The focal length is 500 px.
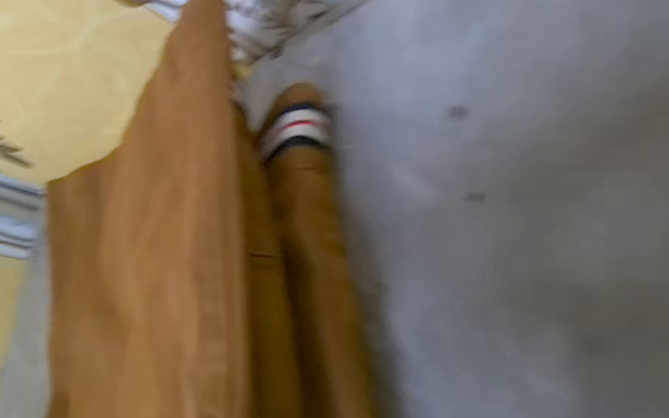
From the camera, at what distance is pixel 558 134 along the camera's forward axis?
13.8cm

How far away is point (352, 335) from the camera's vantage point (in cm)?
15.3

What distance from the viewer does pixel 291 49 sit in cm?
28.1

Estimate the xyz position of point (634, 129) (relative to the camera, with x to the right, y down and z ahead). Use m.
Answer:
(0.070, -0.016, 0.124)

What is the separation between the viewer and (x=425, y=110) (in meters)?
0.18

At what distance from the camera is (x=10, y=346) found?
1.766 ft

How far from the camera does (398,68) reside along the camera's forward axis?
20.4 centimetres

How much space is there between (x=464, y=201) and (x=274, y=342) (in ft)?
0.23

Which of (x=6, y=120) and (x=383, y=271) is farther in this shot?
(x=6, y=120)

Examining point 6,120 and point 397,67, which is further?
point 6,120

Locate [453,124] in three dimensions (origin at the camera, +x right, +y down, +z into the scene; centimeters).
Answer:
(3.8, -2.4, 16.8)

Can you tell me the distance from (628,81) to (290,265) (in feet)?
0.34

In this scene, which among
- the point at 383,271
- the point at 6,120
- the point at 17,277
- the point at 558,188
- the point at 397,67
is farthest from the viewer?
the point at 17,277

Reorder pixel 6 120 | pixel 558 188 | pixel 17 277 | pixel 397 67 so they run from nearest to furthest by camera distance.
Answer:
1. pixel 558 188
2. pixel 397 67
3. pixel 6 120
4. pixel 17 277

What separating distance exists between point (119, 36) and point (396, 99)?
0.19 m

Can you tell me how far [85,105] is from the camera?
37.4 cm

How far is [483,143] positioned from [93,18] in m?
0.24

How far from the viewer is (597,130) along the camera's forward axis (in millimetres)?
131

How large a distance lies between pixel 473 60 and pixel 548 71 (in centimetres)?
3.0

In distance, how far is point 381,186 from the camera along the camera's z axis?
185mm

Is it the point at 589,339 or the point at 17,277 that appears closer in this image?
the point at 589,339

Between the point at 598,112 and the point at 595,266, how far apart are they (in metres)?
0.04

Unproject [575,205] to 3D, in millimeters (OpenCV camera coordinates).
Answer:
(60, 0, 128)
